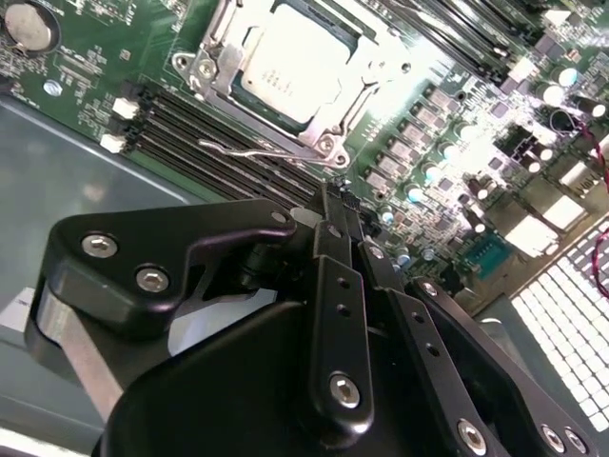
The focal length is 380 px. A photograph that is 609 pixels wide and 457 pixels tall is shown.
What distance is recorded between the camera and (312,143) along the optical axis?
0.20 m

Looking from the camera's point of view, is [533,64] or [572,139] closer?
[533,64]

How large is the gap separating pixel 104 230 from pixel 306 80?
13.1 cm

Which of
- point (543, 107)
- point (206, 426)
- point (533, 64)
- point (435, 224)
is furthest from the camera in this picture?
point (435, 224)

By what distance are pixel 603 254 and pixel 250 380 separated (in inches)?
7.23

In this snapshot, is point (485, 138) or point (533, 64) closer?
point (533, 64)

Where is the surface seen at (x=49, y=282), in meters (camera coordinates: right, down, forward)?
(-0.048, 0.011, 0.071)

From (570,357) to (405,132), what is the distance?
127mm

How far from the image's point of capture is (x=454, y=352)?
10.3cm

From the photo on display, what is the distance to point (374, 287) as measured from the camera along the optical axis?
108 mm

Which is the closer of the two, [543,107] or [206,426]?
[206,426]

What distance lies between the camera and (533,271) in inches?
7.91

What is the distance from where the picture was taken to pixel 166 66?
0.18 m

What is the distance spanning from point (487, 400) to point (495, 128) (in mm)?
151

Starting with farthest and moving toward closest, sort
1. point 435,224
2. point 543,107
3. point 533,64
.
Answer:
point 435,224
point 543,107
point 533,64

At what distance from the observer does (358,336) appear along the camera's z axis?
7.9 cm

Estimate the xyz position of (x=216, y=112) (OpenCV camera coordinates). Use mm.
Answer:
(-45, -58, 194)

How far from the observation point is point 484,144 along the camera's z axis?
0.656 ft

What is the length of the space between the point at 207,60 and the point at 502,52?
0.447 feet

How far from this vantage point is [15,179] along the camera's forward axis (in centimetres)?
15.9

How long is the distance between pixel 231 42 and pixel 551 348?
0.20m

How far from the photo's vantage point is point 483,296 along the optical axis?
0.731ft

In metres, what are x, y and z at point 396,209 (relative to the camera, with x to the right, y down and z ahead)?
(0.055, -0.009, 0.221)
